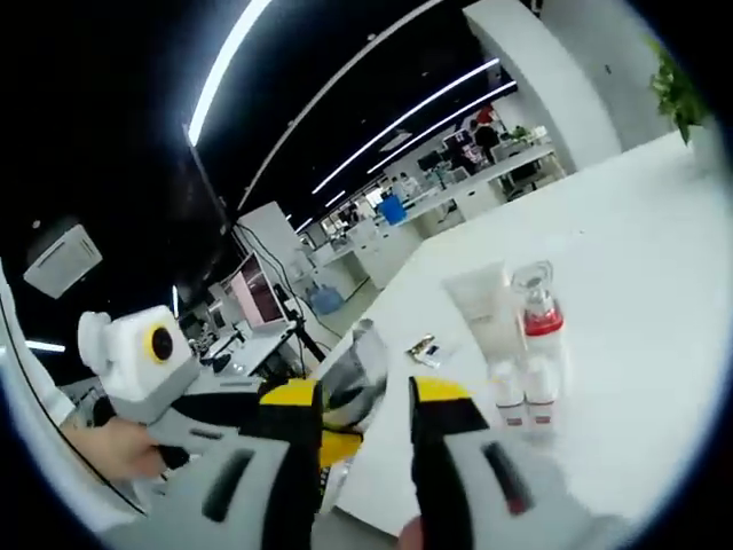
As for the surface at (384,207) and the surface at (183,343), the farther away is the surface at (384,207).
The scene depth at the standing bottles @ (537,385) is 0.13 m.
From the camera, the surface at (289,238) is more distant than the surface at (357,289) by 0.67 m.
From where the picture was taken, the surface at (304,410) is about 0.08 m away.
The standing bottles @ (537,385) and the surface at (289,238) sit about 4.95 m from each other.
Relative to the surface at (424,275), the surface at (402,173) is further back by 4.36 m.
The segment joining the surface at (183,343) and the surface at (384,207) has a length of 3.05 m.
